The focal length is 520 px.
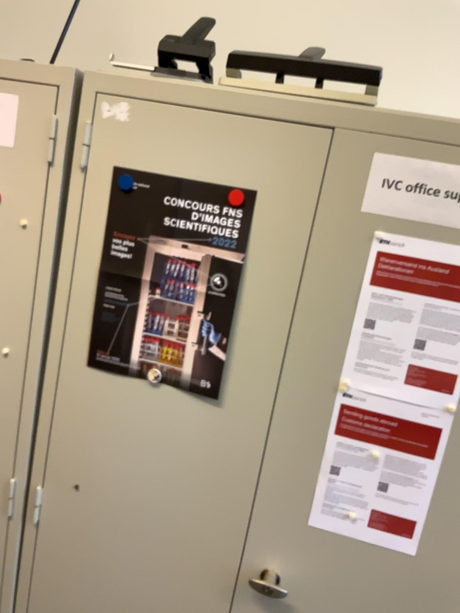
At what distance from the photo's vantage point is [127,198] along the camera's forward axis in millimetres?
1034

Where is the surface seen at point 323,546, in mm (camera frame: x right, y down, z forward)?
(189, 494, 1037)

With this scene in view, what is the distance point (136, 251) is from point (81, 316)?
0.62 feet

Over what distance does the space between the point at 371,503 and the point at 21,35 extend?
1.62 m

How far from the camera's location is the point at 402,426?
97 cm

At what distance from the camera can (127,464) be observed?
111 cm

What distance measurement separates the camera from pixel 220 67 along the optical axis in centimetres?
123

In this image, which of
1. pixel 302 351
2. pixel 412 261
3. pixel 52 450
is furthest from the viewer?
pixel 52 450

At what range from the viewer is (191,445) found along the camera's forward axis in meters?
1.07

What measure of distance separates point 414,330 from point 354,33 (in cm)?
89

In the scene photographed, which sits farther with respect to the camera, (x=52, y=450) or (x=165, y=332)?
(x=52, y=450)

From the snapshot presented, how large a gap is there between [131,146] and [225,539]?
0.83m

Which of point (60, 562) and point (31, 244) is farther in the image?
point (60, 562)

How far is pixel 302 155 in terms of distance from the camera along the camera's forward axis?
0.95 metres

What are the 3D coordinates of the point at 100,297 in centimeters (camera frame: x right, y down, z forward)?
(-27, -1, 107)

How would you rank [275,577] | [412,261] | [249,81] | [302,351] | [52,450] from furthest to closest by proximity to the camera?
[249,81], [52,450], [275,577], [302,351], [412,261]

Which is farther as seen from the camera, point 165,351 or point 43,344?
point 43,344

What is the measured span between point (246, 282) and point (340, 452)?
0.38 metres

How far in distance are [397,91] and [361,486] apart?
1.01 meters

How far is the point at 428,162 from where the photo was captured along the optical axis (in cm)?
90

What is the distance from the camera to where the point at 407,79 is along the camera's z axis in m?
1.37

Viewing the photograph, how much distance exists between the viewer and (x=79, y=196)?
106 centimetres

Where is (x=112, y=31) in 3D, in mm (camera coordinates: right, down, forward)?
(-344, -794, 1526)
